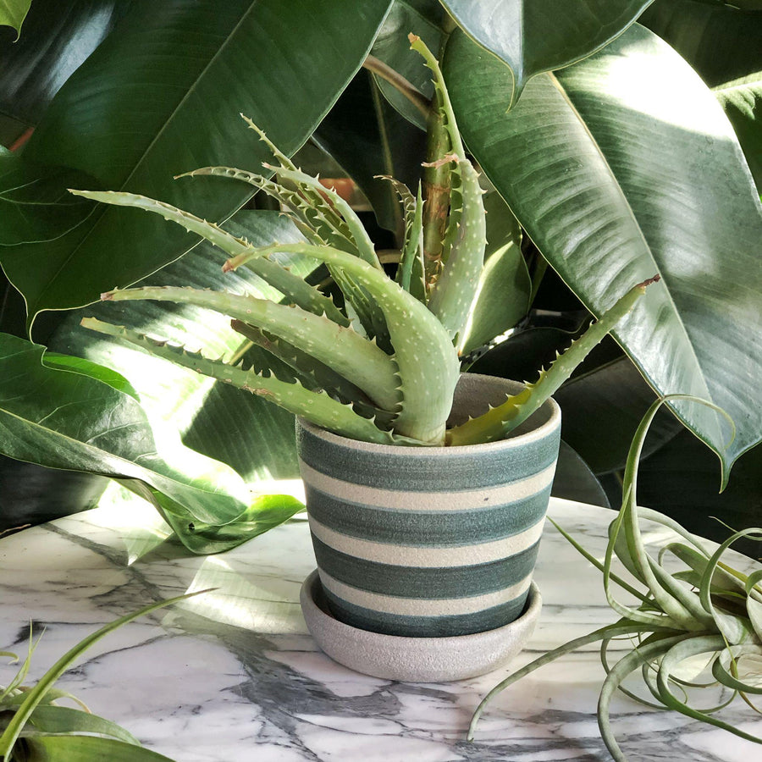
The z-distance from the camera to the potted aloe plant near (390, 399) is 679 mm.
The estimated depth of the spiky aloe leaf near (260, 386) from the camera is 654 mm.
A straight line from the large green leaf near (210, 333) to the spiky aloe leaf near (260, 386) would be 262 mm long.
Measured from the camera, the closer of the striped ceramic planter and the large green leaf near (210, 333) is the striped ceramic planter.
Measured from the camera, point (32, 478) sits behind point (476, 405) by 176 mm.
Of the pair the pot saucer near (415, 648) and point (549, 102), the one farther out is point (549, 102).
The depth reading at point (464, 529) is 660 mm.
